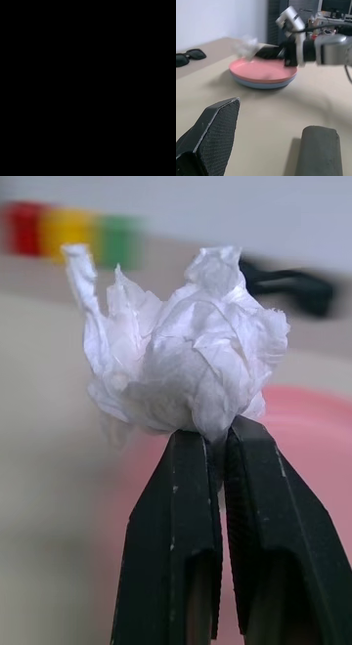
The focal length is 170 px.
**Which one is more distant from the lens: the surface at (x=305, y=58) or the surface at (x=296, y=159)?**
the surface at (x=305, y=58)

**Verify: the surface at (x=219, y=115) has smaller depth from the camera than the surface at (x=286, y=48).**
yes

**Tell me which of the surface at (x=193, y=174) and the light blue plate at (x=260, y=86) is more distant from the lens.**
the light blue plate at (x=260, y=86)

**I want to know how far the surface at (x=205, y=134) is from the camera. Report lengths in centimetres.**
6.4 centimetres

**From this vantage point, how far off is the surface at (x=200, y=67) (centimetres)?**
53.9 centimetres

